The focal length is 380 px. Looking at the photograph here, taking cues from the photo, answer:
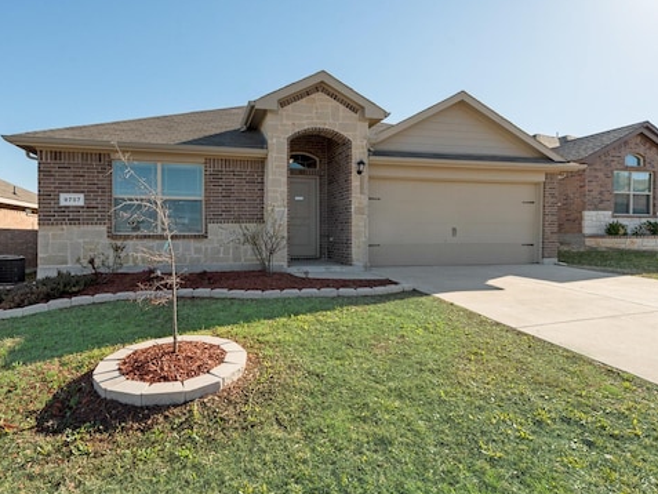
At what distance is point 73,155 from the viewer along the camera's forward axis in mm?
7514

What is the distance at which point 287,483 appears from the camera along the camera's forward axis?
2.13m

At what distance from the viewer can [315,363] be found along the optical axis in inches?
143

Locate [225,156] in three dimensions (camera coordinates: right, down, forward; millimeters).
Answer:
(-2375, -2063, 8423)

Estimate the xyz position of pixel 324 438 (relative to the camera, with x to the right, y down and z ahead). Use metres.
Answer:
(-0.04, 1.26, 2.53)

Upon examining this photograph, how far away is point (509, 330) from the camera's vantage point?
485cm

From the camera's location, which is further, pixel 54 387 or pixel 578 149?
pixel 578 149

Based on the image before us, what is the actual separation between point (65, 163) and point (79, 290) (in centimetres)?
314

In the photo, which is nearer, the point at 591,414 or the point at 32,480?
the point at 32,480

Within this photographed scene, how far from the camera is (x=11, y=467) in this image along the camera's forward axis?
2205 millimetres

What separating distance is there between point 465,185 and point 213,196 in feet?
22.2

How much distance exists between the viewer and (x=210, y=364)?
10.8ft

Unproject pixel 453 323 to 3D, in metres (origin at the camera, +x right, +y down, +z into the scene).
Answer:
(1.58, 0.98, 5.04)

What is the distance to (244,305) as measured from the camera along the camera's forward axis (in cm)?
576

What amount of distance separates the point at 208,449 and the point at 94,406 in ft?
3.69

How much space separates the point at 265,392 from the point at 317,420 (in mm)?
544

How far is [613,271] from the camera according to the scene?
1023 centimetres

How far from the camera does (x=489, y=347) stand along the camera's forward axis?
4227 millimetres

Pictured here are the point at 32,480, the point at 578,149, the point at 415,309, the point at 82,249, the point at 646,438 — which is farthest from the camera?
the point at 578,149

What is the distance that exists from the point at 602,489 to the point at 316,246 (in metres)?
8.65

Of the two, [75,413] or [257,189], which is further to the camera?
[257,189]

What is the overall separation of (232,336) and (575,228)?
15.9 meters

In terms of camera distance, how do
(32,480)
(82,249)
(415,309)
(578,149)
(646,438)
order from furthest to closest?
(578,149) > (82,249) > (415,309) > (646,438) > (32,480)
